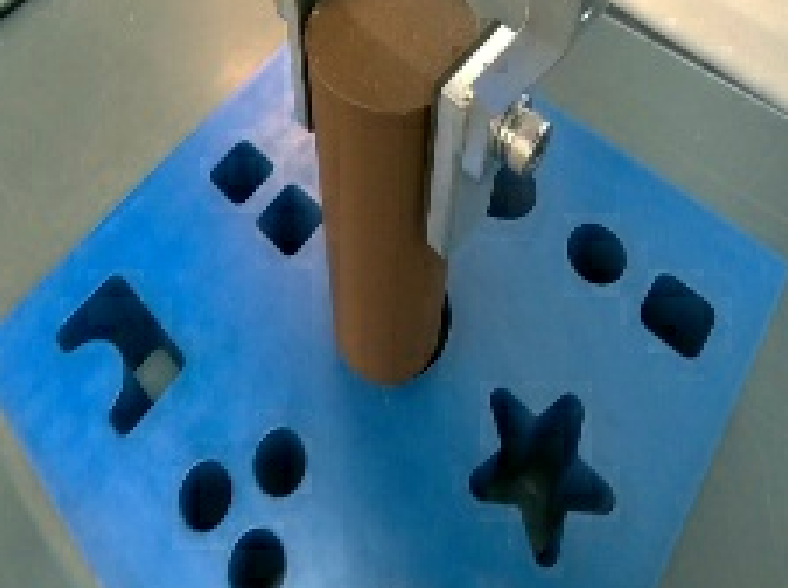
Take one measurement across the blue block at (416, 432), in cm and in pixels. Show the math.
True size ≈ 24.1 cm
Edge pixels: (51, 276), (669, 541)
Size in the image = √((669 − 51)² + (541 − 276)²) = 672 px
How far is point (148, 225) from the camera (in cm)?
23.6
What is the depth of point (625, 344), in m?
0.20
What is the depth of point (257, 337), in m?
0.21
